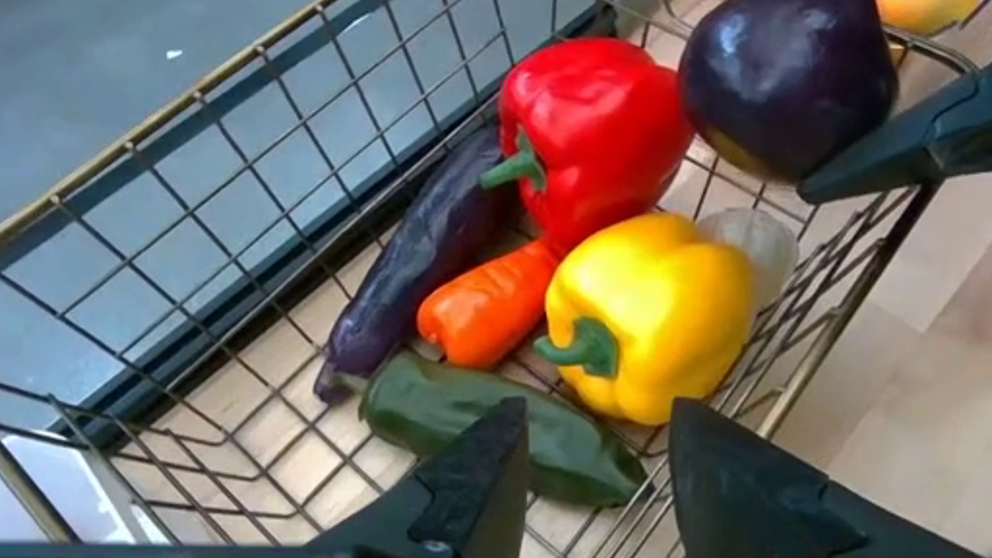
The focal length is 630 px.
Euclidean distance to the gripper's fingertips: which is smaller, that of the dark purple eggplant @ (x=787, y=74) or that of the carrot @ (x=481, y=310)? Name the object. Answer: The dark purple eggplant
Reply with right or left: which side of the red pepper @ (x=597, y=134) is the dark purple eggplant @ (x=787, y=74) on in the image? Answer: Right
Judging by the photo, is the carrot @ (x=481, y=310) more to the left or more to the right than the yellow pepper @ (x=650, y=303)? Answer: Left
